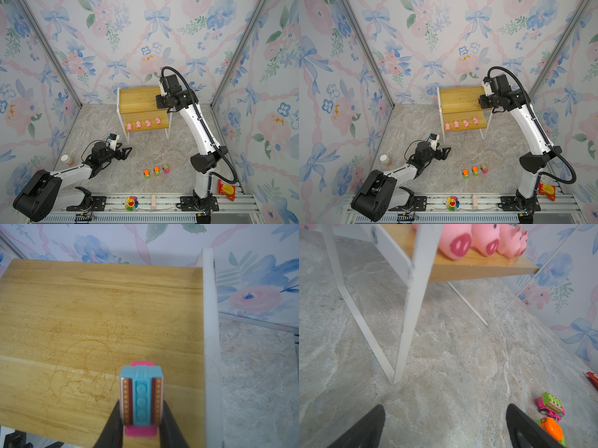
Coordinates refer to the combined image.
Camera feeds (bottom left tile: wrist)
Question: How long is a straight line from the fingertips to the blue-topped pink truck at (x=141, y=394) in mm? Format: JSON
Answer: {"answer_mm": 32}

